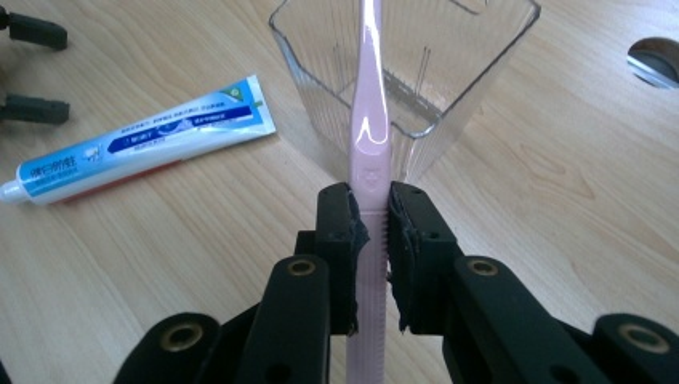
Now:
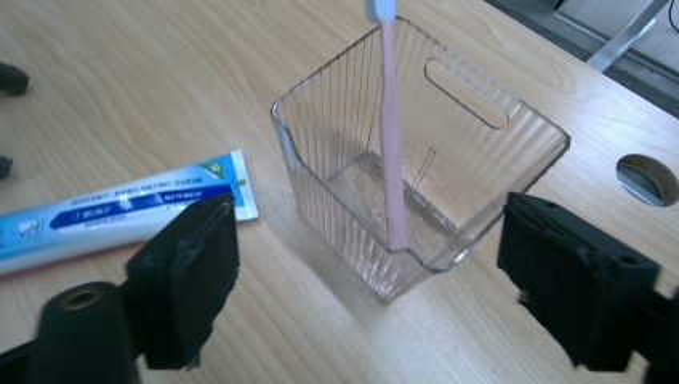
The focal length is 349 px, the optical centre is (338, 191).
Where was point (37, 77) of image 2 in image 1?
[73, 31]
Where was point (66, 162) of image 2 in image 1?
[111, 103]
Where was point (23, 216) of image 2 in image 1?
[86, 145]
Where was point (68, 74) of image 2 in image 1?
[98, 25]
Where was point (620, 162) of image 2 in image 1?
[634, 48]
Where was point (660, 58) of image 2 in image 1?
out of view
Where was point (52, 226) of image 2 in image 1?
[109, 151]
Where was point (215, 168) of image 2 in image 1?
[234, 93]
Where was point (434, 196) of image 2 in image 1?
[436, 98]
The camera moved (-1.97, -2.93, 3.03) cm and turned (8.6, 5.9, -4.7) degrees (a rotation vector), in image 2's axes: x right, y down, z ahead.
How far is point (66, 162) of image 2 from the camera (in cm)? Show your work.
Match in image 1: (111, 103)
Lens distortion: small
Corrected for the turn = (111, 103) rotated by (-8.6, -5.9, 4.7) degrees = (71, 132)
Disparity in y = 132 - 162 = -30 px
Pixels from centre = 132 - 191 = -59 px
Depth = (focal length * move down - pixels from centre * move ahead) / disparity = (349 * (-2.93) - (-59) * 3.03) / (-30) = (-1022.57 - (-178.77)) / (-30) = -843.8 / (-30) = 28.1 cm
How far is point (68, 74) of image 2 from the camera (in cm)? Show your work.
Match in image 1: (98, 25)
Lens distortion: small
Corrected for the turn = (98, 25) rotated by (-8.6, -5.9, 4.7) degrees = (72, 55)
Disparity in y = 55 - 74 = -19 px
Pixels from centre = 55 - 191 = -136 px
Depth = (focal length * move down - pixels from centre * move ahead) / disparity = (349 * (-2.93) - (-136) * 3.03) / (-19) = (-1022.57 - (-412.08)) / (-19) = -610.49 / (-19) = 32.1 cm
